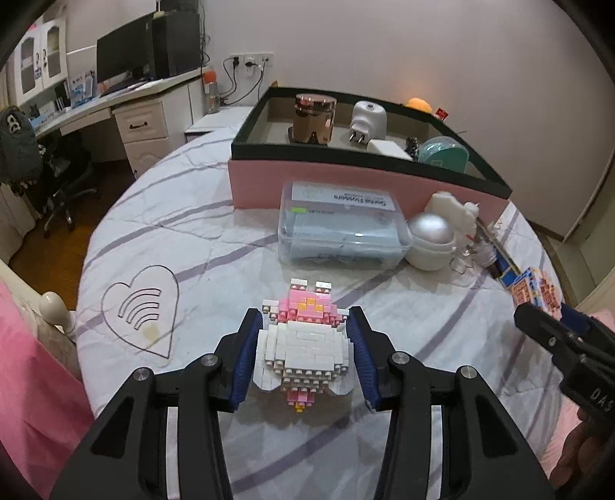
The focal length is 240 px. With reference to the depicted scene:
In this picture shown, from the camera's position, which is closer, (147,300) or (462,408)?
(462,408)

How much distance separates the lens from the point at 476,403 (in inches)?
1.89

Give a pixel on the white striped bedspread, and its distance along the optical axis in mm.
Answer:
(200, 239), 167 mm

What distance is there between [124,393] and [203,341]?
0.07 m

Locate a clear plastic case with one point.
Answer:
(338,227)

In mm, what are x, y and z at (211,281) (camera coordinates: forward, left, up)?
(145, 59, -18)

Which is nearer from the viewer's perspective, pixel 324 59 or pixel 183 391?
pixel 183 391

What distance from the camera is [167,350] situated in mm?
112

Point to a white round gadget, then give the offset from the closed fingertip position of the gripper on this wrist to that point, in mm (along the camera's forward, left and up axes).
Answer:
(430, 239), offset (19, -91, 45)

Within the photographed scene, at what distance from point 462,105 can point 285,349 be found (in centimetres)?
167.4

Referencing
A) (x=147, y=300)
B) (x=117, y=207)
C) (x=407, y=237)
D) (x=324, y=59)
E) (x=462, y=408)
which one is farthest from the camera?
(x=324, y=59)

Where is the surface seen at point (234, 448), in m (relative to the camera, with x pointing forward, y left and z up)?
(0.084, 0.033, -0.096)

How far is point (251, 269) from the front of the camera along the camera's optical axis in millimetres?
155

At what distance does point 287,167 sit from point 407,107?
305mm

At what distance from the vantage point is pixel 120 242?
156 millimetres

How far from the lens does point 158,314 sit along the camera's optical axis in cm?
12.5

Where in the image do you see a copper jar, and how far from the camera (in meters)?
(313, 119), 0.227 meters

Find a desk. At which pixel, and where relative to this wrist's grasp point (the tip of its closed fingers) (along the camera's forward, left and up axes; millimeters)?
(127, 96), offset (520, 768, 723)

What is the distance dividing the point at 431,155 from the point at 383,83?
120.3cm

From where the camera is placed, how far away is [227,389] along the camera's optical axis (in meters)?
0.06

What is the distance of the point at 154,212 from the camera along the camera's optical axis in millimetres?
181

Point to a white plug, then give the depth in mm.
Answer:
[366,115], 270 mm

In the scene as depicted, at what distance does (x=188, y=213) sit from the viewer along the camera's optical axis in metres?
0.18
